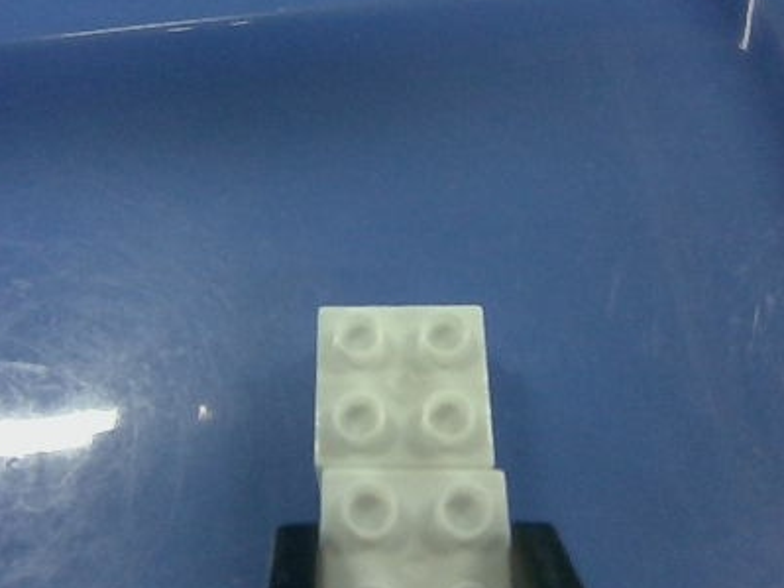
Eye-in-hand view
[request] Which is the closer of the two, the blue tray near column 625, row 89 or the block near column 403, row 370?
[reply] the block
